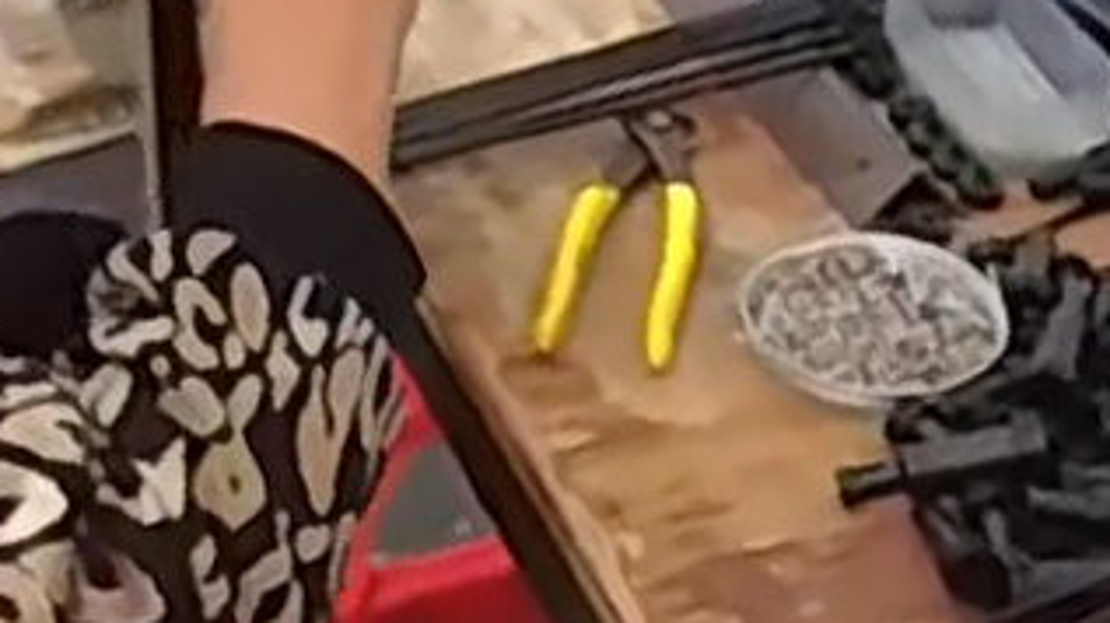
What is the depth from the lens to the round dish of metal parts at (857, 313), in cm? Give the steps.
Edge pixels: (737, 323), (1009, 323)
Real size parallel to the image plane ≈ 9.5 cm
Size in pixels = 1009 − 737 = 272 px
Focal length ≈ 2300 px
Depth = focal length × real size ÷ size in pixels = 2300 × 9.5 ÷ 272 = 80.3 cm
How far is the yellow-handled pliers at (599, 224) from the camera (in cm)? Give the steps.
Edge pixels: (632, 119), (552, 363)
Real size parallel to the image plane ≈ 9.5 cm
Size in pixels = √((632 − 552)² + (363 − 119)²) = 257 px
Depth = focal length × real size ÷ size in pixels = 2300 × 9.5 ÷ 257 = 85.0 cm
